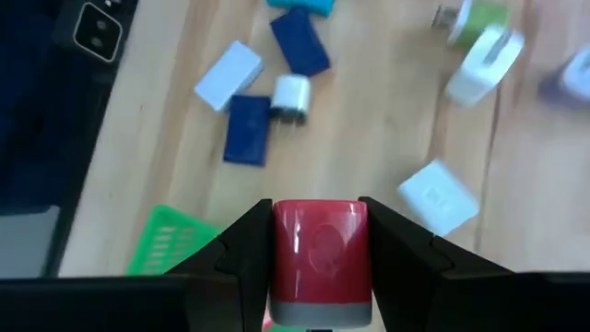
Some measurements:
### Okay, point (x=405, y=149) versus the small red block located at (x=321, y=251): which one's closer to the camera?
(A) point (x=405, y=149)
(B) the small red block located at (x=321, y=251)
(B)

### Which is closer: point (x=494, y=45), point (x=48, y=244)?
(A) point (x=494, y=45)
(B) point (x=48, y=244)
(A)

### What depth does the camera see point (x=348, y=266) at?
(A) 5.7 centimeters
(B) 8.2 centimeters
(B)

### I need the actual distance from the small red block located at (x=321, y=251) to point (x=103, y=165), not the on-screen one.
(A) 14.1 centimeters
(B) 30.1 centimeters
(B)

